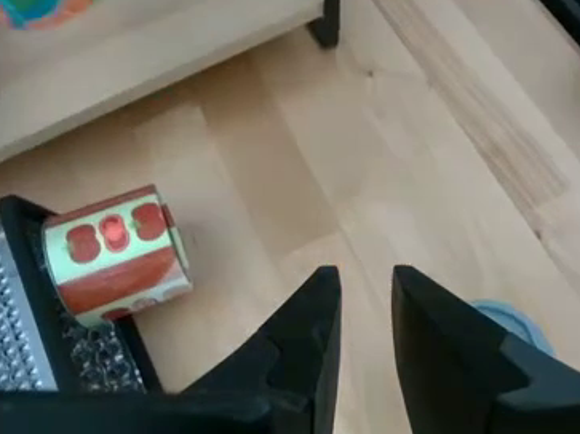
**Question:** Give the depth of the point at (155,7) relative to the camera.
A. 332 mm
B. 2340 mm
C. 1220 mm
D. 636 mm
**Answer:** A. 332 mm

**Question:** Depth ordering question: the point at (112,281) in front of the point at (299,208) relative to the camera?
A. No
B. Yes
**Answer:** B. Yes

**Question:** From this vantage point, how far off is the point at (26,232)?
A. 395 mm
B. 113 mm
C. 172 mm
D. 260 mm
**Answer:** D. 260 mm

